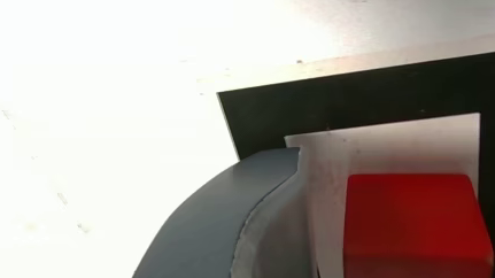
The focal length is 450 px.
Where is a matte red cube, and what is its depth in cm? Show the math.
Pixel: (417, 251)
Edges: (343, 256), (492, 256)
Apparent size = 492 - 343 = 149 px
Actual size ≈ 4.0 cm
Distance from the camera = focal length * actual size / apparent size = 450 * 4.0 / 149 = 12.1 cm
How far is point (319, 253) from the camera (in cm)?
17.9
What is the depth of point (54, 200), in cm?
18.0
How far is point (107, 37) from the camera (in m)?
0.14
